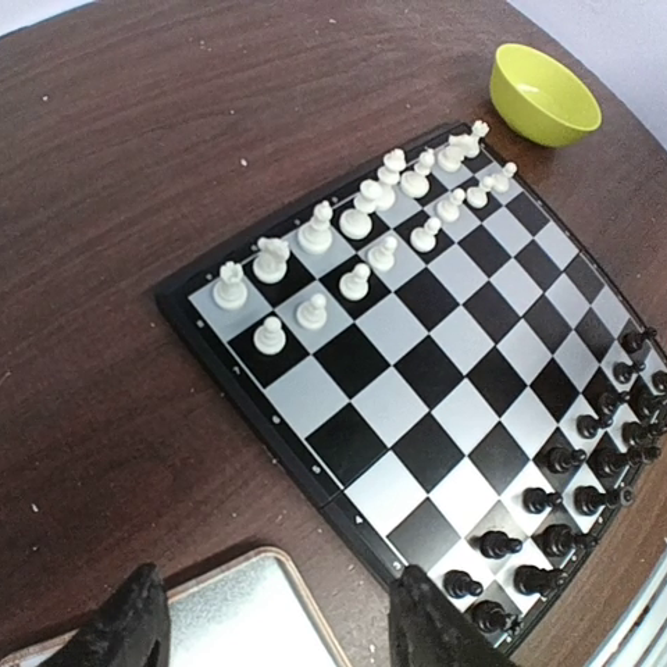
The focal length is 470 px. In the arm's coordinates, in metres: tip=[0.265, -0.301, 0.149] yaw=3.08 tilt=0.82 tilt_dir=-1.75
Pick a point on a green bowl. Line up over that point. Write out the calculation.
Green bowl: pixel (523, 96)
Spot straight below the gripper: (246, 556)
Gap right in the image: about 0.208 m
Gap up in the image: about 0.317 m
Image right, in the arm's axes = (cos(yaw), sin(yaw)) = (cos(3.08), sin(3.08)) = (-0.998, 0.062)
Image up, in the arm's axes = (-sin(yaw), cos(yaw)) = (-0.062, -0.998)
Move = gap right * image right + gap up * image up = 0.208 * (-0.998, 0.062) + 0.317 * (-0.062, -0.998) = (-0.227, -0.303) m
Goal = tip + move = (0.265, -0.301) + (-0.227, -0.303) = (0.038, -0.604) m
Distance to move = sqrt((-0.227)^2 + (-0.303)^2) = 0.379 m
Lined up before the move (within 0.02 m)? 0.379 >= 0.02, so no
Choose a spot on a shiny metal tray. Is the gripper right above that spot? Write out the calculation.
Shiny metal tray: pixel (249, 614)
Spot straight below the gripper: (246, 556)
Gap right in the image: about 0.002 m
Gap up in the image: about -0.031 m
Image right, in the arm's axes = (cos(yaw), sin(yaw)) = (cos(3.08), sin(3.08)) = (-0.998, 0.062)
Image up, in the arm's axes = (-sin(yaw), cos(yaw)) = (-0.062, -0.998)
Move = gap right * image right + gap up * image up = 0.002 * (-0.998, 0.062) + (-0.031) * (-0.062, -0.998) = (0.000, 0.031) m
Goal = tip + move = (0.265, -0.301) + (0.000, 0.031) = (0.265, -0.270) m
Distance to move = sqrt(0.000^2 + 0.031^2) = 0.031 m
Lined up (within 0.02 m)? 0.031 >= 0.02, so no
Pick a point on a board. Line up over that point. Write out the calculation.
Board: pixel (416, 413)
Spot straight below the gripper: (246, 556)
Gap right in the image: about 0.088 m
Gap up in the image: about 0.073 m
Image right, in the arm's axes = (cos(yaw), sin(yaw)) = (cos(3.08), sin(3.08)) = (-0.998, 0.062)
Image up, in the arm's axes = (-sin(yaw), cos(yaw)) = (-0.062, -0.998)
Move = gap right * image right + gap up * image up = 0.088 * (-0.998, 0.062) + 0.073 * (-0.062, -0.998) = (-0.092, -0.067) m
Goal = tip + move = (0.265, -0.301) + (-0.092, -0.067) = (0.173, -0.368) m
Distance to move = sqrt((-0.092)^2 + (-0.067)^2) = 0.114 m
Lined up before the move (within 0.02 m)? 0.114 >= 0.02, so no
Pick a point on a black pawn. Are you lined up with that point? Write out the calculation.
Black pawn: pixel (538, 500)
Spot straight below the gripper: (246, 556)
Gap right in the image: about 0.160 m
Gap up in the image: about 0.020 m
Image right, in the arm's axes = (cos(yaw), sin(yaw)) = (cos(3.08), sin(3.08)) = (-0.998, 0.062)
Image up, in the arm's axes = (-sin(yaw), cos(yaw)) = (-0.062, -0.998)
Move = gap right * image right + gap up * image up = 0.160 * (-0.998, 0.062) + 0.020 * (-0.062, -0.998) = (-0.161, -0.010) m
Goal = tip + move = (0.265, -0.301) + (-0.161, -0.010) = (0.104, -0.311) m
Distance to move = sqrt((-0.161)^2 + (-0.010)^2) = 0.161 m
Lined up (within 0.02 m)? 0.161 >= 0.02, so no
